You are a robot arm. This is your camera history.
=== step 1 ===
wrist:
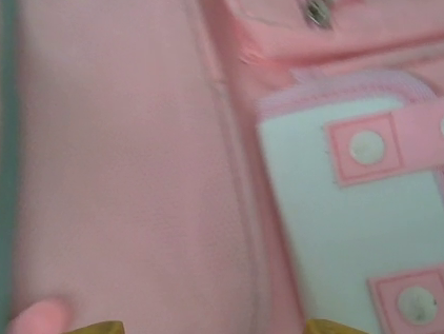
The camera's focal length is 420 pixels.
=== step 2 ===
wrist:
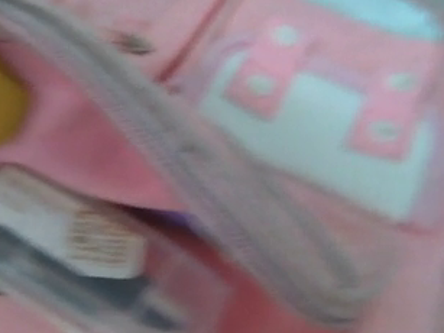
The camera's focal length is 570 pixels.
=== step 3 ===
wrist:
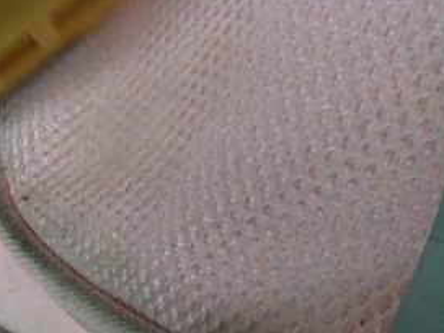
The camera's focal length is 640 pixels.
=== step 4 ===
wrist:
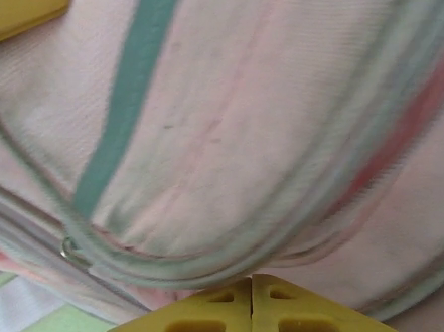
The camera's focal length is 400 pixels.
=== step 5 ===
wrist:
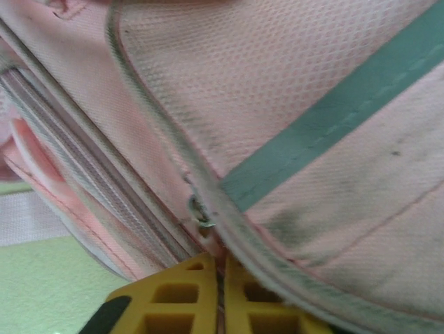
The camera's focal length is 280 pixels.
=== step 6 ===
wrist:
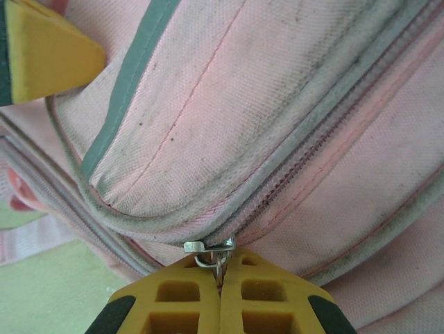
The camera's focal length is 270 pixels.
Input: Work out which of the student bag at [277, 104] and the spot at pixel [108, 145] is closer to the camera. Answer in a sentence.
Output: Of the two, the student bag at [277, 104] and the spot at pixel [108, 145], the one nearest the camera is the student bag at [277, 104].
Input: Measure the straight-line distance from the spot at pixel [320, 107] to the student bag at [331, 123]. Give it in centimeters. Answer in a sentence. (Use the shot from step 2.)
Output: A straight line from the spot at pixel [320, 107] to the student bag at [331, 123] would be 0.9 centimeters long.
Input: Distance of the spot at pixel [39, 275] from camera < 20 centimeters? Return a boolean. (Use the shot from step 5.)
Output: true
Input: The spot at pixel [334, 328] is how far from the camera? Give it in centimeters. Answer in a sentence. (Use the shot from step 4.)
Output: The distance from the camera to the spot at pixel [334, 328] comes out to 7.0 centimeters.
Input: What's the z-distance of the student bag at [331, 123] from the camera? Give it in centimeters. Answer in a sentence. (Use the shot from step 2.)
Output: The distance from the camera to the student bag at [331, 123] is 26.6 centimeters.
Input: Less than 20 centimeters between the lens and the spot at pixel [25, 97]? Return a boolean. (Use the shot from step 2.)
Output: true
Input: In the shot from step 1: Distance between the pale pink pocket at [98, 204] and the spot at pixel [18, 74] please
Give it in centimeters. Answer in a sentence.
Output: Going straight from the pale pink pocket at [98, 204] to the spot at pixel [18, 74] covers 8.2 centimeters.
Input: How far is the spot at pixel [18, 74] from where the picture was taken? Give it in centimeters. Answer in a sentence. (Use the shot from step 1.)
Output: The spot at pixel [18, 74] lies at roughly 19.7 centimeters from the camera.
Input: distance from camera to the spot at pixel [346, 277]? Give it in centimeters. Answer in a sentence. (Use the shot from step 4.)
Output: The estimated depth of the spot at pixel [346, 277] from the camera is 10.2 centimeters.
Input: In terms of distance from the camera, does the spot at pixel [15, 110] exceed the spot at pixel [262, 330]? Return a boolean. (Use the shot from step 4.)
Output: true
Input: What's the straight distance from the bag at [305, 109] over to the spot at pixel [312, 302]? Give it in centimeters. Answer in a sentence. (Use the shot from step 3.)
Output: The direct distance between the bag at [305, 109] and the spot at pixel [312, 302] works out to 2.4 centimeters.
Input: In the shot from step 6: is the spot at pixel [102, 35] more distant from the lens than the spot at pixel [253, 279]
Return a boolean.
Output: true
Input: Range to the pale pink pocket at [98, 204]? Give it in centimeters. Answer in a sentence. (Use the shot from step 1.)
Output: Relative to the camera, the pale pink pocket at [98, 204] sits at a depth of 16.6 centimeters.
